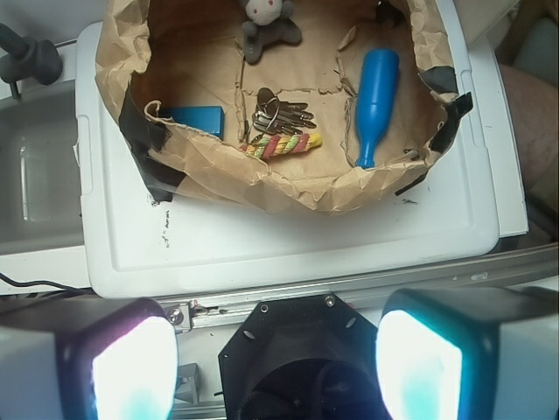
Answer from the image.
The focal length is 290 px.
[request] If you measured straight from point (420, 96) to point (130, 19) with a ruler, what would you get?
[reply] 24.6 centimetres.
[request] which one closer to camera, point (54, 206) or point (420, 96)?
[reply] Point (420, 96).
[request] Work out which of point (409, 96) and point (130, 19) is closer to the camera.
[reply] Point (130, 19).
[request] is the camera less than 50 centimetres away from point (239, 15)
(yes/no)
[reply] Yes.
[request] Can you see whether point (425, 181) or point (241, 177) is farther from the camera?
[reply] Point (425, 181).
